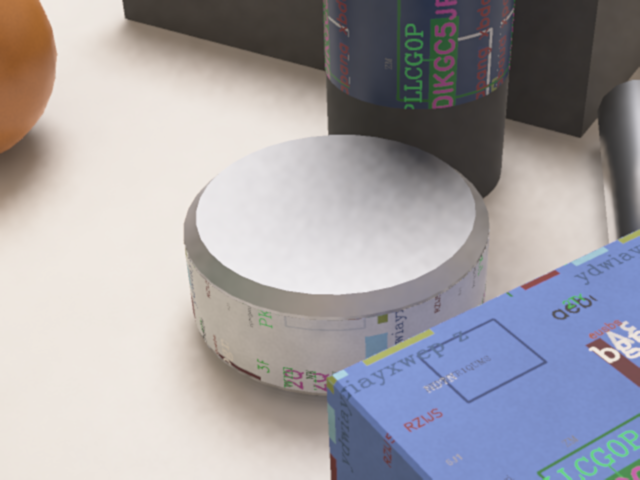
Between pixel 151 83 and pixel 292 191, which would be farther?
pixel 151 83

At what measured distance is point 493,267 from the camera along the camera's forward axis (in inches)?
13.06

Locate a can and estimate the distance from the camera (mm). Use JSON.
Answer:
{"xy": [330, 255], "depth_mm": 282}

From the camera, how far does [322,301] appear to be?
0.269 meters

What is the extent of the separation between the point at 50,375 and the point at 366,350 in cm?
9.0

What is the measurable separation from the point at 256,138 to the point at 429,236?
0.129 m

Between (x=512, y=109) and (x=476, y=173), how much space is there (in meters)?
0.057

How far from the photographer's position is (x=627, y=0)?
1.274 feet

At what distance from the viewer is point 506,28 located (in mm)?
332

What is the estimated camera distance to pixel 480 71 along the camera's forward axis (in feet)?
1.083

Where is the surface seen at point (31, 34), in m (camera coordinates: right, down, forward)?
(-0.097, -0.069, 0.363)

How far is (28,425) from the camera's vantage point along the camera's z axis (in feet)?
0.934

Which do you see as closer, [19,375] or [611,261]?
[611,261]

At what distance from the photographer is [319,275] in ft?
0.902

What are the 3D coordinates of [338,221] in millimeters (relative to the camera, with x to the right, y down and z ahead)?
(5, -5, 294)

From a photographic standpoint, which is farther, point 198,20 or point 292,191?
point 198,20

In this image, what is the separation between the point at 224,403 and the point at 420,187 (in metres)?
0.081

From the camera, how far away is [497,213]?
355 mm
